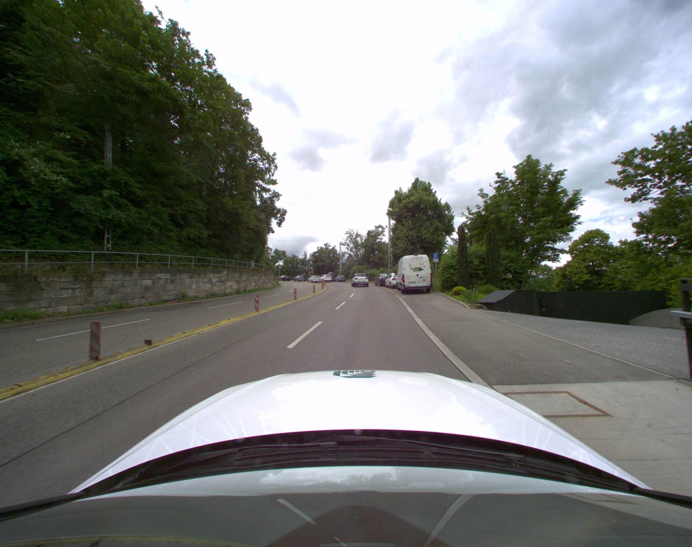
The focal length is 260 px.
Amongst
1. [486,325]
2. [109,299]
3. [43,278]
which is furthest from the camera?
[109,299]

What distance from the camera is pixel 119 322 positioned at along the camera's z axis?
875cm

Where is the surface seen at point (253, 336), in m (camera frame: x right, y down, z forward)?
(-2.39, 1.56, 6.37)

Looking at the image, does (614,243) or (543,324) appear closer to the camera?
(543,324)

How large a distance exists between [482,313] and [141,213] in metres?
17.2

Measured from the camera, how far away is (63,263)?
33.1ft

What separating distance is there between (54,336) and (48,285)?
4.54 m

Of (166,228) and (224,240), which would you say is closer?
(166,228)

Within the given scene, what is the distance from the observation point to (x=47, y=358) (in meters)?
4.78

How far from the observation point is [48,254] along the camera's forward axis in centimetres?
1058

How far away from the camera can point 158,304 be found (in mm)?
13571

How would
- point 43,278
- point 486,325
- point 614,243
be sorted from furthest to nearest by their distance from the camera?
point 614,243
point 43,278
point 486,325

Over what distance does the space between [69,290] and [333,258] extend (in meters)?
55.2

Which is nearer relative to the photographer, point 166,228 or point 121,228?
point 121,228

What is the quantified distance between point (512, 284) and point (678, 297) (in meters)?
13.4

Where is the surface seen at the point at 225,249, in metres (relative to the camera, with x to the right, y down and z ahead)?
(-11.70, -2.09, 24.16)

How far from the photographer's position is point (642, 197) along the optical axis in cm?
1853

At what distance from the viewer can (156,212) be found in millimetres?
15192

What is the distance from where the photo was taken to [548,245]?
16.9 metres

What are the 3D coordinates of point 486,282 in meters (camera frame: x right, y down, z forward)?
(8.37, 0.67, 16.02)

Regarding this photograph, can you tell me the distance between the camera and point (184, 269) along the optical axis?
15900 mm

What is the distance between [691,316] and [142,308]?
1672 centimetres

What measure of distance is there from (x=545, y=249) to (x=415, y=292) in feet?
28.9
